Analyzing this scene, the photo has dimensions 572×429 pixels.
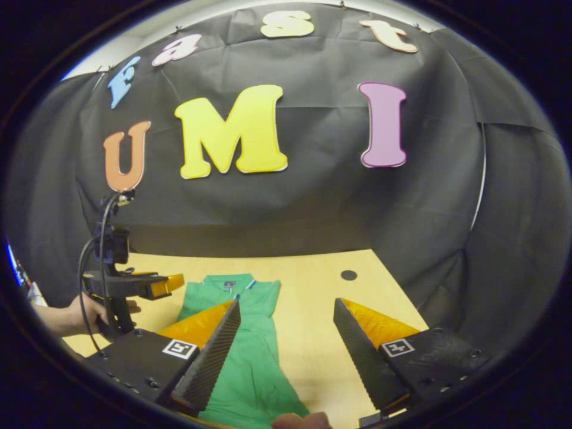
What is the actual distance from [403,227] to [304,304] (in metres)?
0.450

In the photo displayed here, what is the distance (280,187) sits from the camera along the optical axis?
54.9 centimetres

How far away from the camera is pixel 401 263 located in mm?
611

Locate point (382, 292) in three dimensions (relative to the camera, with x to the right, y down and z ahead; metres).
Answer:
(0.280, 0.256, 0.456)

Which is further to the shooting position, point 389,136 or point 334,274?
point 334,274

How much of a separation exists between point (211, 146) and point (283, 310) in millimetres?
568

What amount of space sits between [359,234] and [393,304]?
1.022ft

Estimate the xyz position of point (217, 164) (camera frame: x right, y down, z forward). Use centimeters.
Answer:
(-20.6, -17.4, 53.2)

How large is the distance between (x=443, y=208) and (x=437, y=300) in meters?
0.444

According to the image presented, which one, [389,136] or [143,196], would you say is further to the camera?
[143,196]

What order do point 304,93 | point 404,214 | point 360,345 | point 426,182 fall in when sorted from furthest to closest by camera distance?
point 404,214 → point 426,182 → point 304,93 → point 360,345

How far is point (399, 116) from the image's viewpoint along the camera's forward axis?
1.344 feet

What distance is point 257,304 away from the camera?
456 millimetres

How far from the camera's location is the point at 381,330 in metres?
0.080

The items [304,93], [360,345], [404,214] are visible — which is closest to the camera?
[360,345]

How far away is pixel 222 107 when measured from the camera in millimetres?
466

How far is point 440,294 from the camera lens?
0.520 metres

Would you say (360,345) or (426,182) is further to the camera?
(426,182)

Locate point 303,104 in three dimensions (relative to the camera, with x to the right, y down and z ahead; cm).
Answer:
(4.9, -35.3, 45.2)

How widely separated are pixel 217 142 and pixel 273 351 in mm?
638

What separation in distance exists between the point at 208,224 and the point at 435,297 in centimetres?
97.7

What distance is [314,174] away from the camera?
52.5cm

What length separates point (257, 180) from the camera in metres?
0.546
